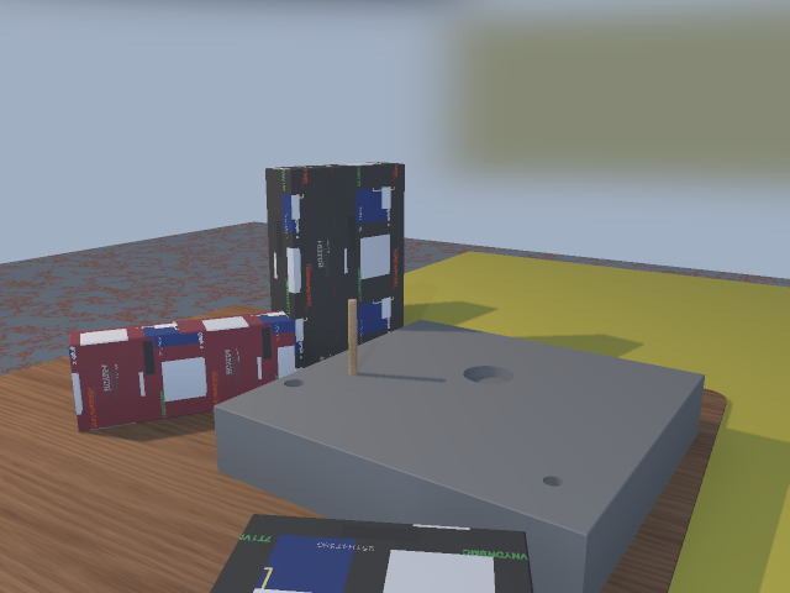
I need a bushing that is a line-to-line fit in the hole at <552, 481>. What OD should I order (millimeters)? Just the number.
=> 8
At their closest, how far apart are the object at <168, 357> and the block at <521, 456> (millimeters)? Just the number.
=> 32
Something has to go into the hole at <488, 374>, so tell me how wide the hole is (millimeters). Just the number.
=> 28
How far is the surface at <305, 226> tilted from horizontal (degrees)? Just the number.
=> 90
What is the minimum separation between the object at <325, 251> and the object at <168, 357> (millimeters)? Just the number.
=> 14
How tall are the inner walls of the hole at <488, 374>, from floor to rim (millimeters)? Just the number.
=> 6
